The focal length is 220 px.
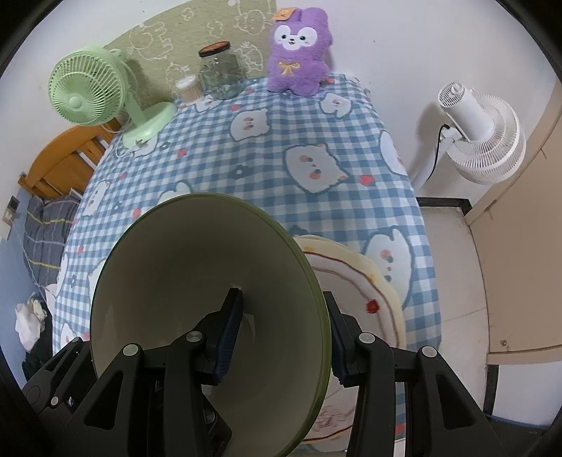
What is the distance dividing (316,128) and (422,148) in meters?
0.59

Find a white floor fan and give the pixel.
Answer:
(481, 130)

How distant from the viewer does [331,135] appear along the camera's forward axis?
327 millimetres

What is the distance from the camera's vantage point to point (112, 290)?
96 mm

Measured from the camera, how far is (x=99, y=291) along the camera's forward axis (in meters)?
0.09

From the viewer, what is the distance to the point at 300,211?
10.76 inches

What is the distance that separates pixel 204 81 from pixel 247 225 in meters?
0.47

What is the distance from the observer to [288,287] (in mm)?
86

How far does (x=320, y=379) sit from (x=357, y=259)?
0.15m

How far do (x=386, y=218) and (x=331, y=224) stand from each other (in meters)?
0.07

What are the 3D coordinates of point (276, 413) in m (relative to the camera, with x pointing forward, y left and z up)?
(0.076, 0.002, -0.079)

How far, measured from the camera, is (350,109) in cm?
33.9

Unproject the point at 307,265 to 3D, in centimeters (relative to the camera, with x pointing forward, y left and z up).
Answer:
(7.2, -0.9, -0.8)

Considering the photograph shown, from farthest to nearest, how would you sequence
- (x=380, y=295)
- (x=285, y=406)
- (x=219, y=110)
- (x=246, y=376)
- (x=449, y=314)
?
(x=449, y=314)
(x=219, y=110)
(x=380, y=295)
(x=246, y=376)
(x=285, y=406)

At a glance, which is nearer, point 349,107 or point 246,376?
point 246,376

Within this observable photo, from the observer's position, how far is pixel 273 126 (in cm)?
34.8

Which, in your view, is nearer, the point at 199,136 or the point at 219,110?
the point at 199,136

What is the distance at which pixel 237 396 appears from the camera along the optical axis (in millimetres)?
103
